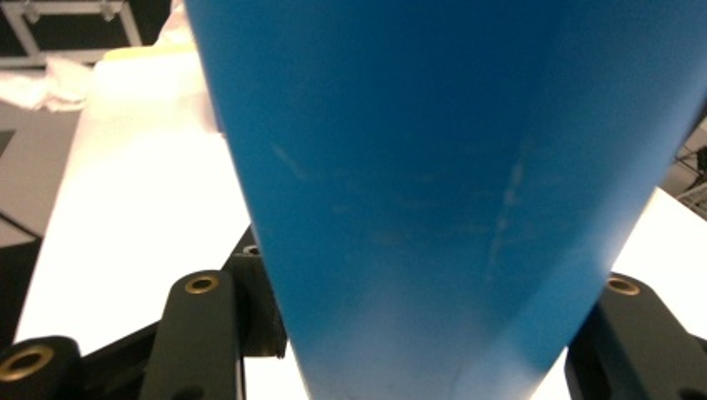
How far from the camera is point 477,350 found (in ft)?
0.197

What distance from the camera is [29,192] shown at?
1186 millimetres

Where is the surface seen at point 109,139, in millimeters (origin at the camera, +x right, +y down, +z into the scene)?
(-245, -62, 362)

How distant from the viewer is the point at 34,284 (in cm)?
24.5

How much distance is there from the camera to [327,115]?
3.8 centimetres

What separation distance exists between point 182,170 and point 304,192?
12.98 inches

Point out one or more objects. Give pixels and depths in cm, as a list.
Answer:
- blue wall (442,192): 4.1 cm

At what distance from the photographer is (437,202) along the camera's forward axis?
0.139ft

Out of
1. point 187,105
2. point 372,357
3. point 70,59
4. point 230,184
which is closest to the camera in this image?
point 372,357

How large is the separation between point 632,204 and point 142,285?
27.8 centimetres

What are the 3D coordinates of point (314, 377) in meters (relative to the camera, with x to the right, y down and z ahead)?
(-0.008, 0.037, 0.076)

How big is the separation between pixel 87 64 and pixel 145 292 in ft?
6.226

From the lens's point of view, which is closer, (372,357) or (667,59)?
(667,59)

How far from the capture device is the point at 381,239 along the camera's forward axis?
4.7cm

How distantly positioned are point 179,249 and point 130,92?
263 mm

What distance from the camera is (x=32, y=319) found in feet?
0.748

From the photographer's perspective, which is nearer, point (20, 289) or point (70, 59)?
point (20, 289)

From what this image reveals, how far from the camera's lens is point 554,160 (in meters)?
0.039
